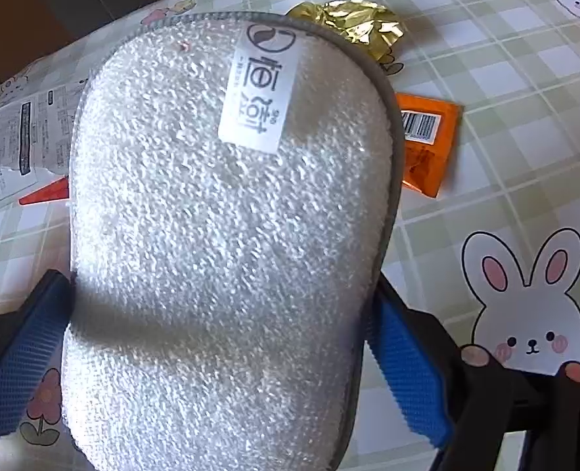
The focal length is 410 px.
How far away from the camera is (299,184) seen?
93mm

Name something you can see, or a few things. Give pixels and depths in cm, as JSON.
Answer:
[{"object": "white sponge", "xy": [226, 246], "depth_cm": 9.4}]

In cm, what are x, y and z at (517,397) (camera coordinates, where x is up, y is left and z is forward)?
(-3.7, -5.2, 7.5)

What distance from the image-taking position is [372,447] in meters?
0.167

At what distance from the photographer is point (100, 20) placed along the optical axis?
1.164 metres

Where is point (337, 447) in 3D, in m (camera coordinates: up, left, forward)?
(-0.062, -0.016, 0.107)

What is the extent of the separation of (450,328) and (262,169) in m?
0.142

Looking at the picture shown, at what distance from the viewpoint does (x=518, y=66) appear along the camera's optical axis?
9.83 inches

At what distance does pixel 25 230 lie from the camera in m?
0.299

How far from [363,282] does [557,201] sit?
0.552 ft

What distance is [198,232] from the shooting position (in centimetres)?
9.4

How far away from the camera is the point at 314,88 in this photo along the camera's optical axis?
0.089 metres

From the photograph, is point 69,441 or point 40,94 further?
point 40,94

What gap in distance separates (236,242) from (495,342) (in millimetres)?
150

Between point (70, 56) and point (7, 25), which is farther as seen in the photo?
point (7, 25)

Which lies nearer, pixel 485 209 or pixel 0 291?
pixel 485 209

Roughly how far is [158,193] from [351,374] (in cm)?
7.1

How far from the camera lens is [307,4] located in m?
0.328
